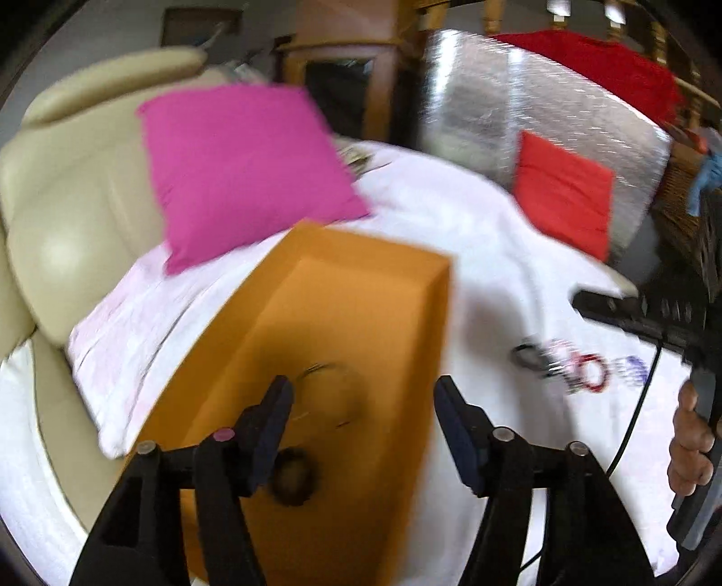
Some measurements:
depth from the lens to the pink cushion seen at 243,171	360 millimetres
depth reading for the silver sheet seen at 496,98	686 millimetres
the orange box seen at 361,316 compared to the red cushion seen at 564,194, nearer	The orange box
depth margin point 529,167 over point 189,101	406 millimetres
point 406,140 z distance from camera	953 millimetres
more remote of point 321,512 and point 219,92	Point 219,92
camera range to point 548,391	256 millimetres
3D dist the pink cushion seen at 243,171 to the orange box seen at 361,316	288 millimetres
